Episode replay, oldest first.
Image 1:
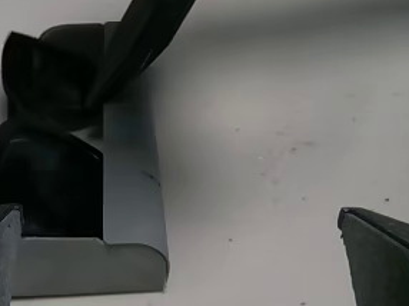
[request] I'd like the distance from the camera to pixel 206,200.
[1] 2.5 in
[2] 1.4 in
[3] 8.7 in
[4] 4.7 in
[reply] 3
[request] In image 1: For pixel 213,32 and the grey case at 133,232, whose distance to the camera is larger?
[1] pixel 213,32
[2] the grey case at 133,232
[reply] 1
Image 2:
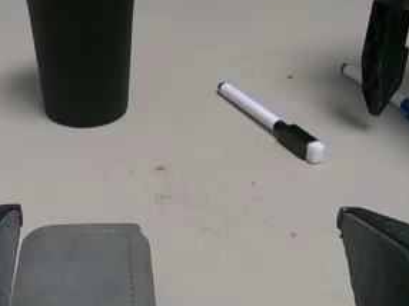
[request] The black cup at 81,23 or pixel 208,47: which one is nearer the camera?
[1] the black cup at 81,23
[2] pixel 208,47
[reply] 1
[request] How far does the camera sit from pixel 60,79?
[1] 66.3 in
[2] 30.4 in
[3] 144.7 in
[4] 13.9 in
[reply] 4
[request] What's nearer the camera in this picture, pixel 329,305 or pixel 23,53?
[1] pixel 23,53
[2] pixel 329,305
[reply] 2
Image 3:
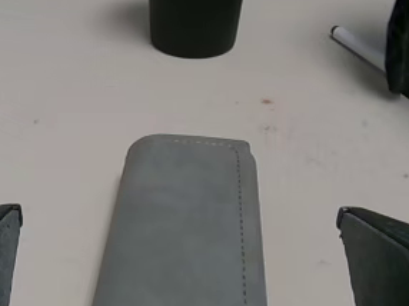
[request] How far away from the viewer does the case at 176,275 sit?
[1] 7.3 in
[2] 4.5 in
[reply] 1
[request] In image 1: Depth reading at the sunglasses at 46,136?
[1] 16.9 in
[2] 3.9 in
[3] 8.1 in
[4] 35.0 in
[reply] 3
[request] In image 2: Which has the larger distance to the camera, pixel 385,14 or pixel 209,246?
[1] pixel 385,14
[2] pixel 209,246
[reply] 1
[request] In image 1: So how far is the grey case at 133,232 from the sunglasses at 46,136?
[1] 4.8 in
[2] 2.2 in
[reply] 2
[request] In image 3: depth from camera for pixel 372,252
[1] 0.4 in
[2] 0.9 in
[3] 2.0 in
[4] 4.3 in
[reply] 4
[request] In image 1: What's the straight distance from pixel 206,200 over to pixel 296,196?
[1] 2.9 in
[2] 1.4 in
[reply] 2
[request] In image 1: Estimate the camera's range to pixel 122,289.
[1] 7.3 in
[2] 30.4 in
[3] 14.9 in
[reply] 1
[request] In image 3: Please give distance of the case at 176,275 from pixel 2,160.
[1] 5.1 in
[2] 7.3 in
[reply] 1
